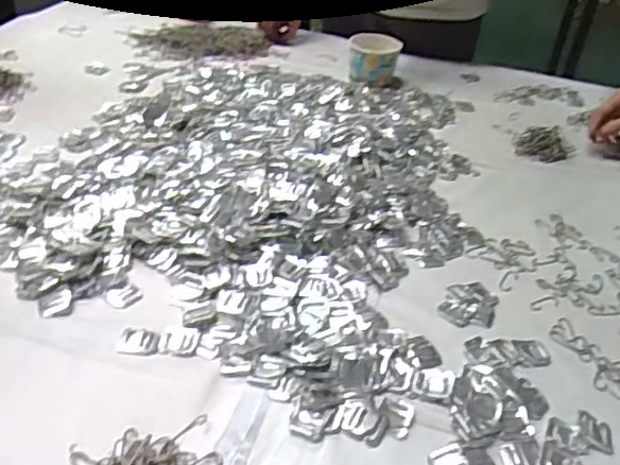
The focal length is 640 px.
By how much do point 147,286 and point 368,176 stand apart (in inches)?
13.35

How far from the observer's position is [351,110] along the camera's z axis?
1089 millimetres

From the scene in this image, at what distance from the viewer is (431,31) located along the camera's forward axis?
1.384m

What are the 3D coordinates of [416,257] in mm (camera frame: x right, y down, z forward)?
(127, 30, 749)

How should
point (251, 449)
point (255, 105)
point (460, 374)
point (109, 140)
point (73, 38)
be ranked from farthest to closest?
point (73, 38), point (255, 105), point (109, 140), point (460, 374), point (251, 449)

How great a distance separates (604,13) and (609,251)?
4.495 feet

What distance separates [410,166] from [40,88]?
63.8 centimetres

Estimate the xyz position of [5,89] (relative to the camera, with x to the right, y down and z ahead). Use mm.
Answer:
(-499, -234, 1061)

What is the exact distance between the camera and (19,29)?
52.11 inches

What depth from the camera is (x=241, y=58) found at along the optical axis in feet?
4.105

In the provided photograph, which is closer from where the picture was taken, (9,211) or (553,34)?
(9,211)

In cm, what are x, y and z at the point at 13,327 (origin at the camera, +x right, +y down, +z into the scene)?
(-28.1, 9.0, 61.3)

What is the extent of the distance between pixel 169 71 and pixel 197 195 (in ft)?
1.638

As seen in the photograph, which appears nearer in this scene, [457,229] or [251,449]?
[251,449]

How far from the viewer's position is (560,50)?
2286mm

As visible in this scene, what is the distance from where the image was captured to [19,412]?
0.526 meters

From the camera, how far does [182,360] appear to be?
58.8 centimetres

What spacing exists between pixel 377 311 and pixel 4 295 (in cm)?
37.9

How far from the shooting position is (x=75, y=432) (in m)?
0.513

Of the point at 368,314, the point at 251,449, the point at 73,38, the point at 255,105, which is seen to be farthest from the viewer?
the point at 73,38

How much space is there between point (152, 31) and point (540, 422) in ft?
3.679

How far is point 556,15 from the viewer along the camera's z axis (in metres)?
2.253

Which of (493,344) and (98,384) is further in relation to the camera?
(493,344)
